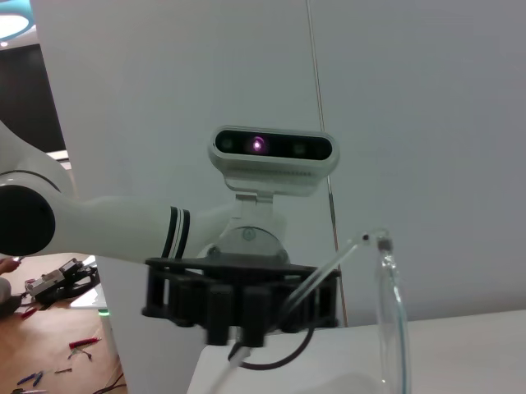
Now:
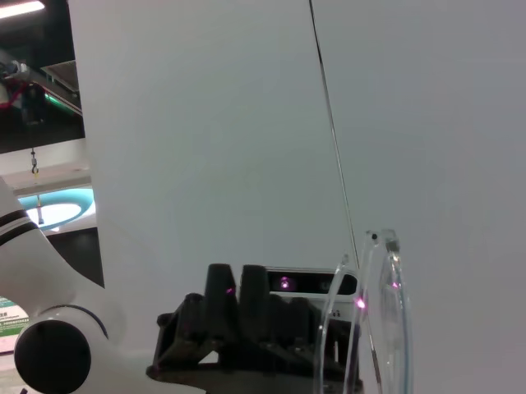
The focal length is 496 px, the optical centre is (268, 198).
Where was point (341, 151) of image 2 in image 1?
out of view
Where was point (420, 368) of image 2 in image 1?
[370, 207]
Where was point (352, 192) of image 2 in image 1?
[318, 33]
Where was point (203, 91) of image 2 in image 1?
out of view
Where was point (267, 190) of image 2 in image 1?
[228, 29]
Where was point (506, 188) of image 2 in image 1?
[477, 32]
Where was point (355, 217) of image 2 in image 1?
[320, 62]
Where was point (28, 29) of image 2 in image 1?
out of view
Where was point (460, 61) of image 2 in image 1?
out of view
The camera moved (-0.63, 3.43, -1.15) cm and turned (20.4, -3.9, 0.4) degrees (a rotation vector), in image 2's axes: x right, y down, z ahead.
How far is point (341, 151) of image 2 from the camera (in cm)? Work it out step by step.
Match in image 1: out of view, so can't triangulate
Depth ≈ 73.1 cm
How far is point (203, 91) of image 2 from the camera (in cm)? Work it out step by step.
Match in image 1: out of view, so can't triangulate
Depth ≈ 76.9 cm
